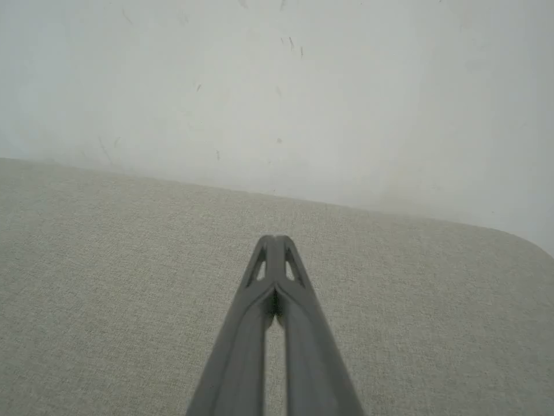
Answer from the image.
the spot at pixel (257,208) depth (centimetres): 41.0
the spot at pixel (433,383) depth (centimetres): 21.9
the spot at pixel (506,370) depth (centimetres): 23.4
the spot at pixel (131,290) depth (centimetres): 26.1
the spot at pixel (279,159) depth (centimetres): 56.9
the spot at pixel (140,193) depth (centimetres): 42.0
